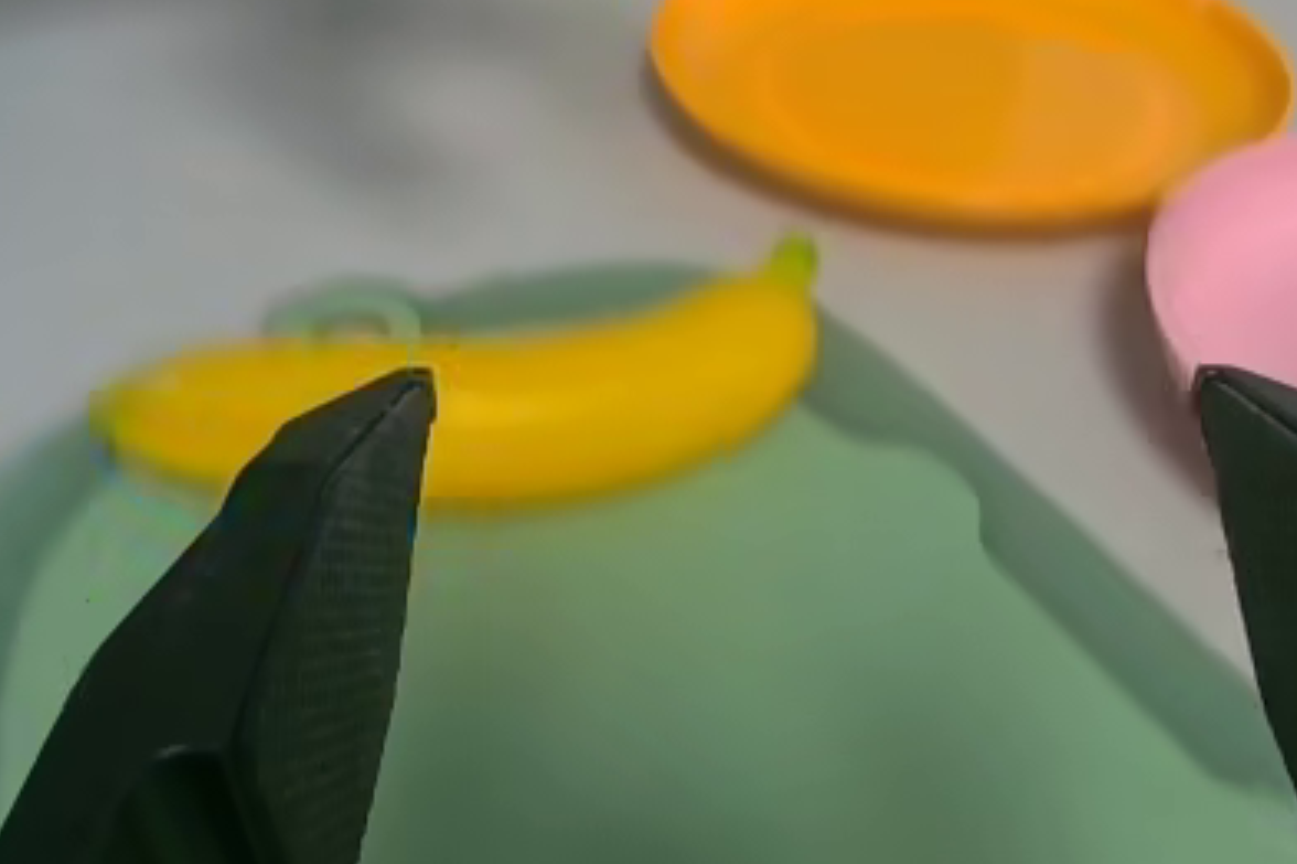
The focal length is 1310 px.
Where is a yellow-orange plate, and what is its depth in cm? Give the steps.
Position in the image: (964, 74)
Edge pixels: (652, 36), (1286, 115)
Size in the image = sqrt((1286 - 652)^2 + (115 - 36)^2) = 639 px
True size: about 18.8 cm
Depth = focal length * true size / size in the image = 1310 * 18.8 / 639 = 38.5 cm
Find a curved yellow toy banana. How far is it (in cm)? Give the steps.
Position in the image: (574, 412)
Edge pixels: (453, 340), (485, 505)
Size in the image = sqrt((485 - 453)^2 + (505 - 340)^2) = 168 px
True size: about 3.5 cm
Depth = focal length * true size / size in the image = 1310 * 3.5 / 168 = 27.3 cm
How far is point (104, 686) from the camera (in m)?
0.08
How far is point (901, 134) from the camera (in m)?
0.39
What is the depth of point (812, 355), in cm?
28.8
